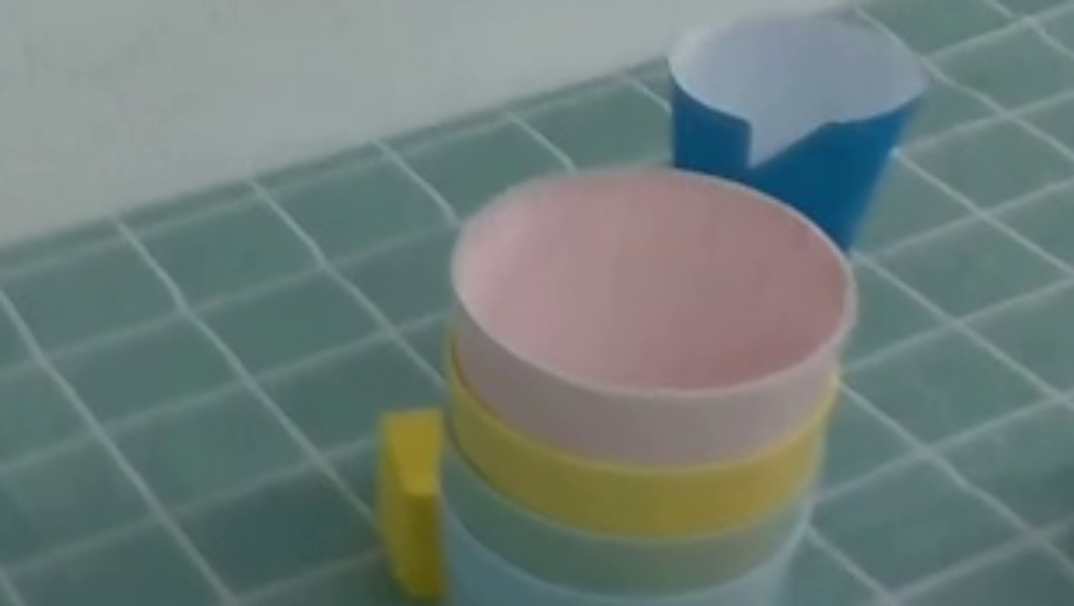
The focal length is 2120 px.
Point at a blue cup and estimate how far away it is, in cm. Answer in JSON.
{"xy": [792, 103], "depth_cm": 50.3}
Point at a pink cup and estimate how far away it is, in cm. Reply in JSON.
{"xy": [659, 313], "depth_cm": 45.4}
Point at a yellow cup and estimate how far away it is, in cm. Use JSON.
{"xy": [652, 502], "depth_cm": 40.6}
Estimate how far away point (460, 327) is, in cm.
41.7
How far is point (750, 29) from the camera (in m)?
0.52
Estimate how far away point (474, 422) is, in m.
0.42
